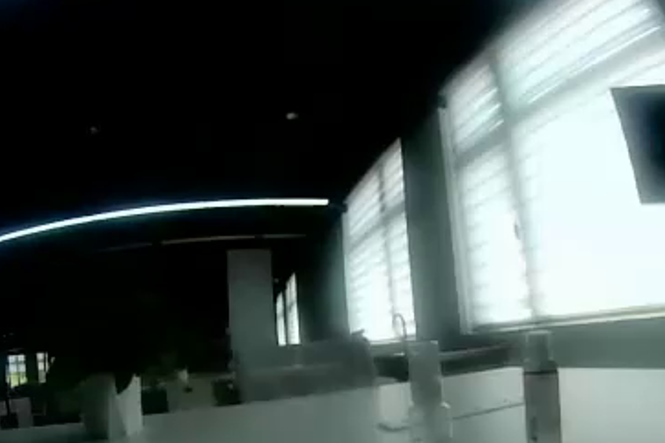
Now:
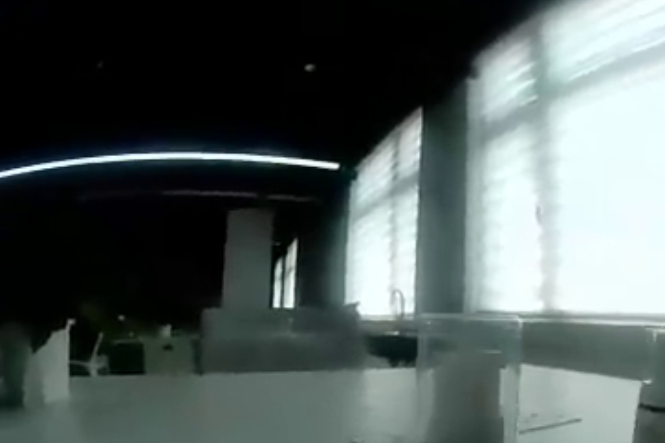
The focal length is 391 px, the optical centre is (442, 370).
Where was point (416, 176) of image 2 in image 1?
[402, 205]
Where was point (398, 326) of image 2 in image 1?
[403, 347]
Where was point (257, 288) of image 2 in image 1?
[263, 325]
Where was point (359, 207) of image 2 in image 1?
[352, 239]
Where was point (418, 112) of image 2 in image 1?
[397, 144]
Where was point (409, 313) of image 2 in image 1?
[411, 334]
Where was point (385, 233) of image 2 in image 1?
[380, 261]
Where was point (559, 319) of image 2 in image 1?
[547, 323]
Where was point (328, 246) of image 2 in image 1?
[326, 278]
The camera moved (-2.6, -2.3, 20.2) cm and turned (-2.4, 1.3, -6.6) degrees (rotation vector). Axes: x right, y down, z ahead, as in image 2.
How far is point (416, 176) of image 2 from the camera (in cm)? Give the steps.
Same point in image 1: (402, 205)
Lens distortion: too large to triangulate
Depth by eye ~ 285.7 cm
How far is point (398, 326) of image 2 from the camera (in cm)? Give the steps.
Same point in image 1: (403, 347)
Lens distortion: small
With the camera's turn undone = (403, 347) rotated by (2.4, -1.3, 6.6) degrees = (398, 326)
Shift in x = 398 - 398 = 0 px, too small to triangulate
Depth by eye ~ 286.3 cm
